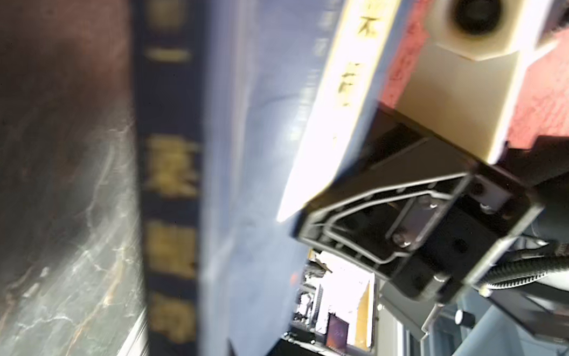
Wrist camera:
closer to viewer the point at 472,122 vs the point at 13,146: The point at 13,146
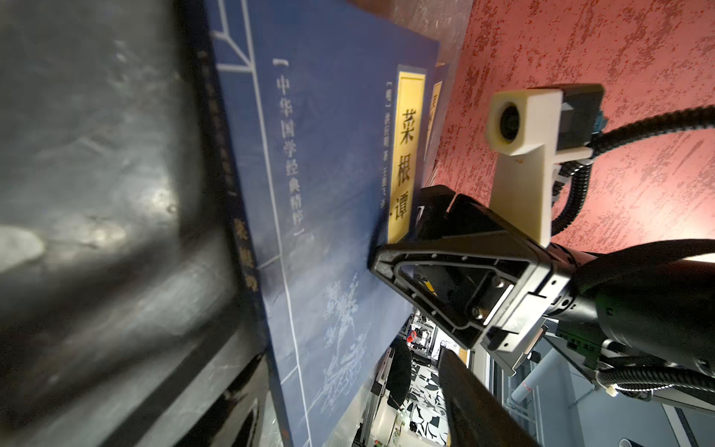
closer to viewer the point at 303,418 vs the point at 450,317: The point at 303,418
